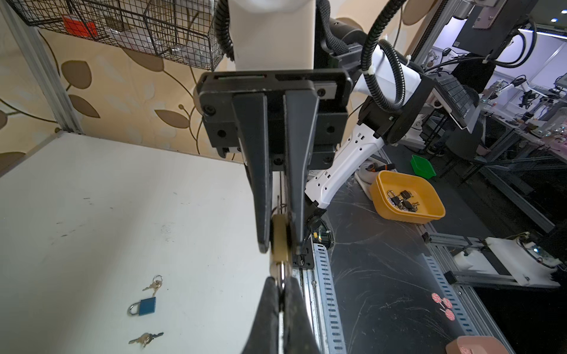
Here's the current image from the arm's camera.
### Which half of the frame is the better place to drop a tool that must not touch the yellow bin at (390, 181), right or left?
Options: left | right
left

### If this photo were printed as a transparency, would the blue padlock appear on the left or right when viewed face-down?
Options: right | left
right

